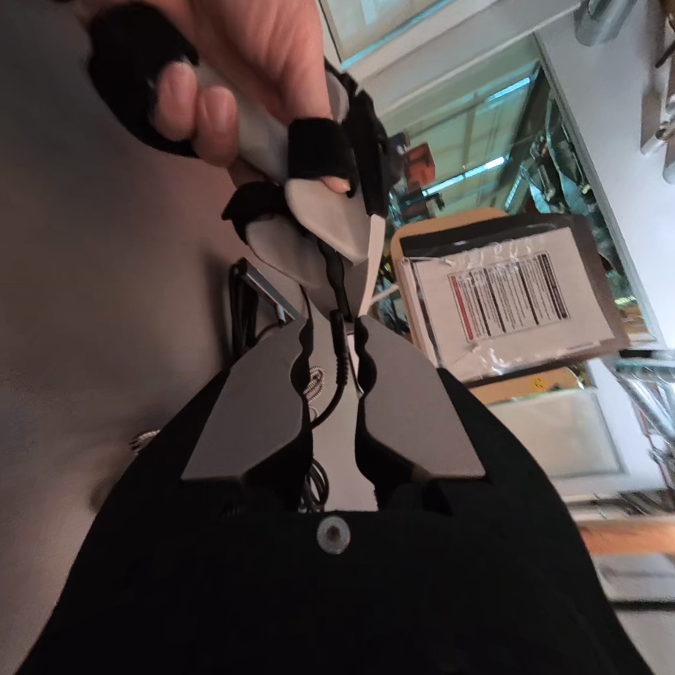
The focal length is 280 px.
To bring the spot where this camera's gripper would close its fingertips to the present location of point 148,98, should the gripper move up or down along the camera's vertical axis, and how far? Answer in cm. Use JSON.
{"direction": "up", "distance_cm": 8.7}

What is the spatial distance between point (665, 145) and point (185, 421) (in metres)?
3.633

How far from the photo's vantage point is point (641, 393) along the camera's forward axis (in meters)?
2.764

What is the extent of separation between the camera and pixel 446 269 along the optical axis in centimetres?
50.2

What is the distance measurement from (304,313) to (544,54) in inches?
146.54

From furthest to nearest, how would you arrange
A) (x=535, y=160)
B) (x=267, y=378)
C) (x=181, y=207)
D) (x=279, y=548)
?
(x=535, y=160)
(x=181, y=207)
(x=267, y=378)
(x=279, y=548)

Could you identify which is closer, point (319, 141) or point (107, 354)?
point (319, 141)

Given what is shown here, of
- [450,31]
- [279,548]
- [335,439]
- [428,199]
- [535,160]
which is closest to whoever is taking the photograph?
[279,548]

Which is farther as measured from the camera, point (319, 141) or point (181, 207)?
point (181, 207)

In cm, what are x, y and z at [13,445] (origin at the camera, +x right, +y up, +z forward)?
(-12.4, -4.1, 10.8)

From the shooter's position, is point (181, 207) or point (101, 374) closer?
point (101, 374)

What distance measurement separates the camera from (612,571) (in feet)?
11.981

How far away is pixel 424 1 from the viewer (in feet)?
7.990

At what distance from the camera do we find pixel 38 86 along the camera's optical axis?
0.151 m

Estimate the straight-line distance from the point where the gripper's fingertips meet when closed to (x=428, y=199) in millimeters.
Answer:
5286

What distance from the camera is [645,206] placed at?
219.0cm

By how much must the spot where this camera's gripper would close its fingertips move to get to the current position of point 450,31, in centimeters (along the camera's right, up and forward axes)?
(104.7, 282.0, 247.4)

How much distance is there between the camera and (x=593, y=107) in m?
2.333

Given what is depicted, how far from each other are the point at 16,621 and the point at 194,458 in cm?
10.8

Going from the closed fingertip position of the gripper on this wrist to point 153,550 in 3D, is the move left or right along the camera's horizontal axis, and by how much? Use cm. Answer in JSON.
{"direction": "left", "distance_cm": 3.2}

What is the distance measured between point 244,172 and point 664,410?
13.591ft

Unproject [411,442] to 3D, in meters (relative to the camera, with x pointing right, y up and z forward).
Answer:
(0.019, -0.026, 0.071)

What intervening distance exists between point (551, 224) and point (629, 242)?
261.8cm

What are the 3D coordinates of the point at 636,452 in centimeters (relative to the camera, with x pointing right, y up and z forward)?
(332.5, -127.6, 314.9)

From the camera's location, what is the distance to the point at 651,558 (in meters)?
3.533

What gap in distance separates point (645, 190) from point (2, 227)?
344.9 centimetres

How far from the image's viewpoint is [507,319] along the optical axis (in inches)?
19.21
